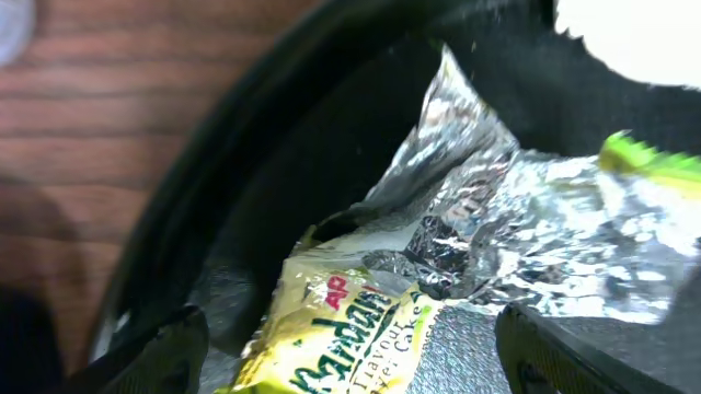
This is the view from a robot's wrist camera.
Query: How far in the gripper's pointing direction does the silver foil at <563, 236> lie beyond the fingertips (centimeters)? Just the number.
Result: 1.0
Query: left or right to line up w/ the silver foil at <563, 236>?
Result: right
